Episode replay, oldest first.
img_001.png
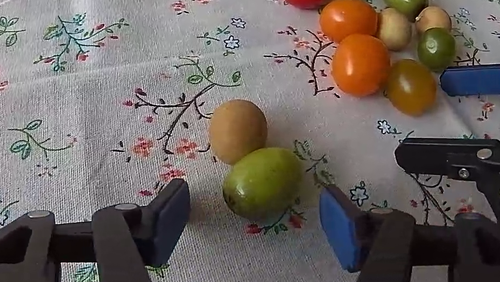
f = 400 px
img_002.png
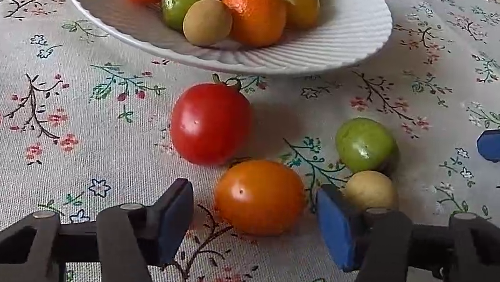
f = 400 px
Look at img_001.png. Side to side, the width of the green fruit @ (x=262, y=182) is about 2.9 centimeters.
